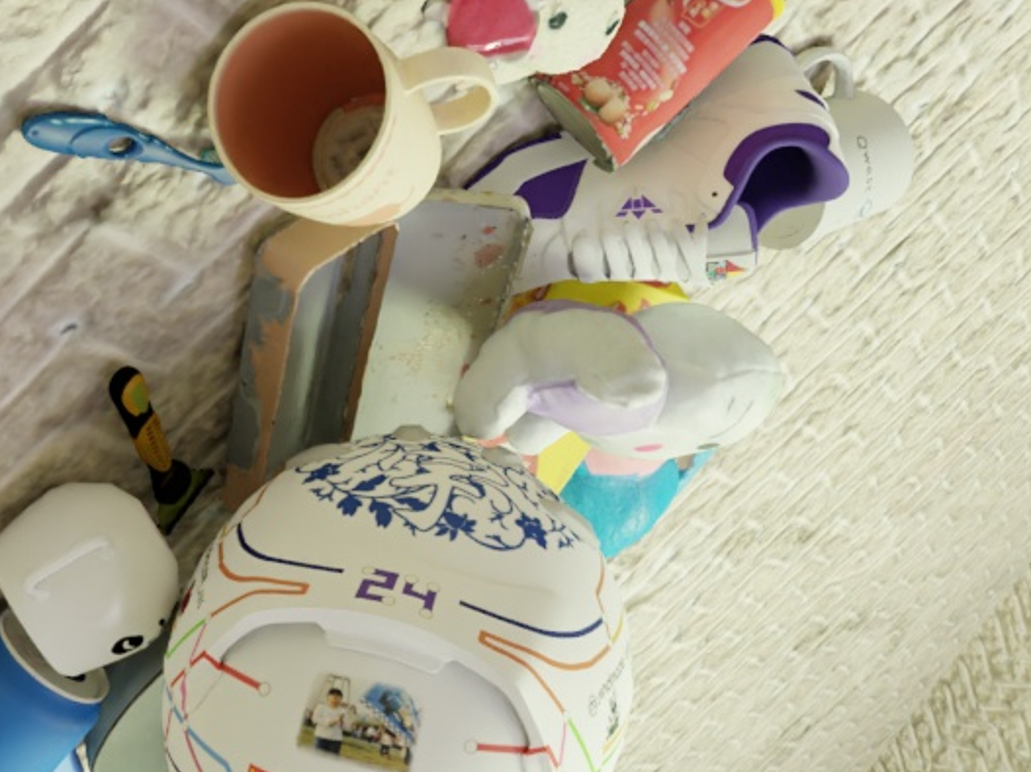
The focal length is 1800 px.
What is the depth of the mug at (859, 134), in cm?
114.1
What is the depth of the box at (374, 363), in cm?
95.3
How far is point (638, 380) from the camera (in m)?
0.947
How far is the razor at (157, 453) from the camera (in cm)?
91.0
